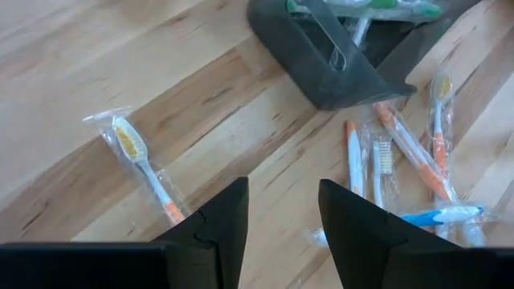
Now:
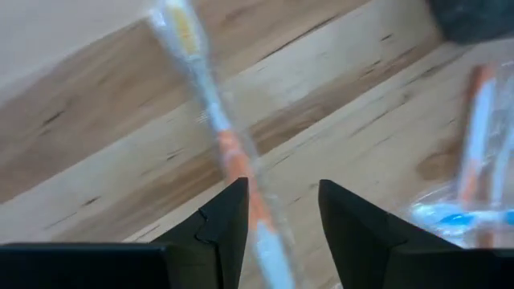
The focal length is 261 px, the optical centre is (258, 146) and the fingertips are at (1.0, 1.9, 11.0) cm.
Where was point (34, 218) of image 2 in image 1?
out of view
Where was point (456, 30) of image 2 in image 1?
[324, 104]
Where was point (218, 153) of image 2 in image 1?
[165, 222]
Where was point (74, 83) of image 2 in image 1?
[50, 190]
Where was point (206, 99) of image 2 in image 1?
[151, 185]
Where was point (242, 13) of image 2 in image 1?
[171, 118]
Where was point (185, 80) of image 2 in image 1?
[133, 174]
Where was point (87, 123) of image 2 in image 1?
[61, 218]
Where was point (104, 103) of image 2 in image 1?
[74, 200]
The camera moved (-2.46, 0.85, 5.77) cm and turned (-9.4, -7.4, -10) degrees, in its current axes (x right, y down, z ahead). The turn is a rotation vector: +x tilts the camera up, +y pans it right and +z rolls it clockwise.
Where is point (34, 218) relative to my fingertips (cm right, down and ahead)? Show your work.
Same point in image 1: out of view, so can't triangulate
Estimated depth ≈ 12.1 cm
Right of the camera = (x - centre x) * depth / focal length = (34 - 258) * 12.1 / 261 = -10.4 cm
Down from the camera = (y - centre y) * depth / focal length = (218 - 146) * 12.1 / 261 = 3.3 cm
Offset = (right, down, depth) - fingertips = (-10.4, 3.3, 12.1) - (1.0, 1.9, 11.0) = (-11.4, 1.4, 1.1) cm
Is that point where the fingertips would close? no
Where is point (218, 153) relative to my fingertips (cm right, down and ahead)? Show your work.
Same point in image 1: (165, 222)
Lens distortion: small
Without the rotation = (165, 222) rotated by (9.4, 7.4, 10) degrees = (196, 162)
Disparity in x = 196 - 218 = -22 px
Pixels from centre = 196 - 258 = -62 px
Depth = (focal length * move right - pixels from centre * move ahead) / disparity = (261 * (-2.46) - (-62) * 5.77) / (-22) = (-642.06 - (-357.74)) / (-22) = -284.32 / (-22) = 12.9 cm
Right of the camera = (x - centre x) * depth / focal length = (218 - 258) * 12.9 / 261 = -2.0 cm
Down from the camera = (y - centre y) * depth / focal length = (153 - 146) * 12.9 / 261 = 0.3 cm
Offset = (right, down, depth) - fingertips = (-2.0, 0.3, 12.9) - (1.0, 1.9, 11.0) = (-3.0, -1.6, 1.9) cm
Is that point where the fingertips would close? no
